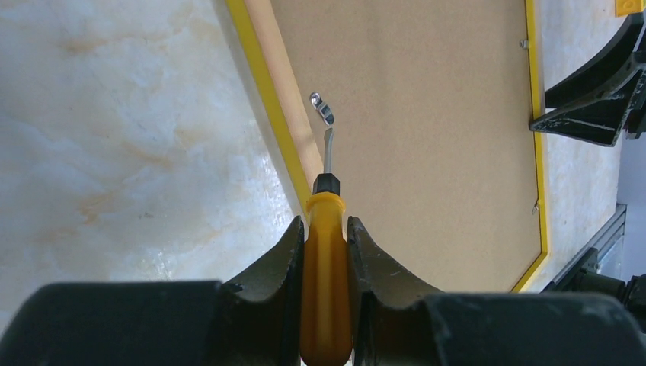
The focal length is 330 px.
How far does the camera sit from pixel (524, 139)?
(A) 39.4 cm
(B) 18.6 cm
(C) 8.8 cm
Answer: A
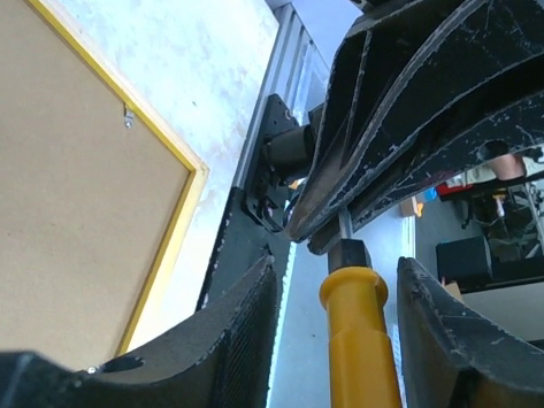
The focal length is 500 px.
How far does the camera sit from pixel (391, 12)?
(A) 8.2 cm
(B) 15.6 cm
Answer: B
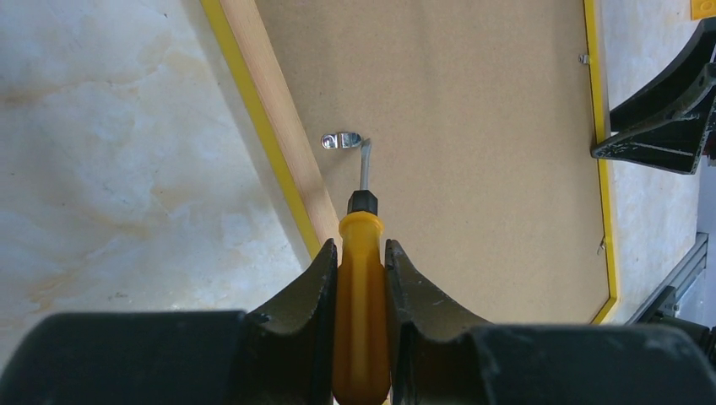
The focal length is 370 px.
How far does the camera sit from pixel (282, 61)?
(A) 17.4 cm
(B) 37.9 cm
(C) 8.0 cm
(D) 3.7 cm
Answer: A
